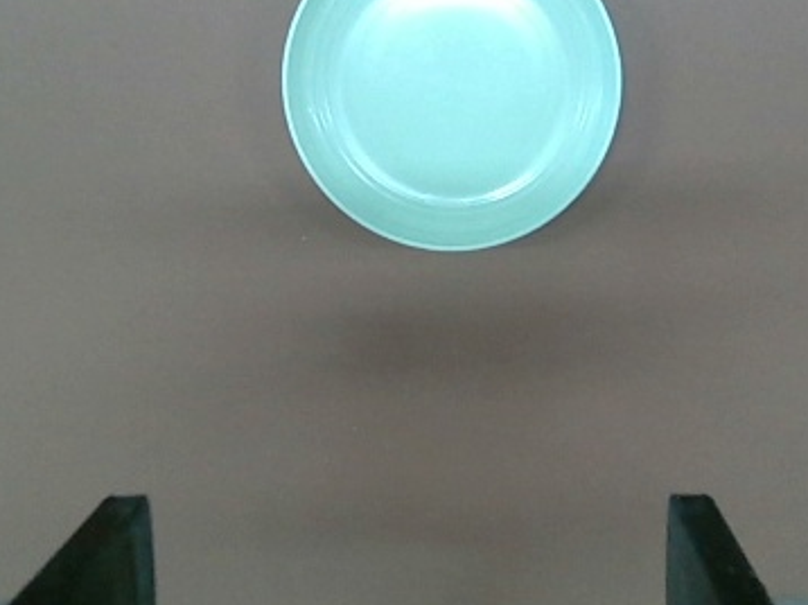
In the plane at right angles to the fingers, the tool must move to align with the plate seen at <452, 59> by 0 cm right and 10 cm up.
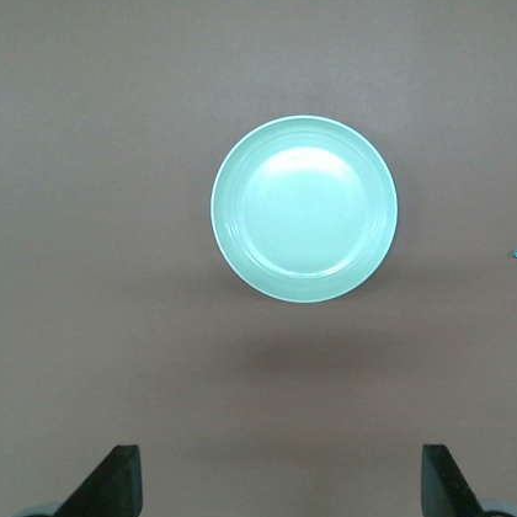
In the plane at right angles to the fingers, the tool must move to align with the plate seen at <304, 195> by 0 cm right and 12 cm up.
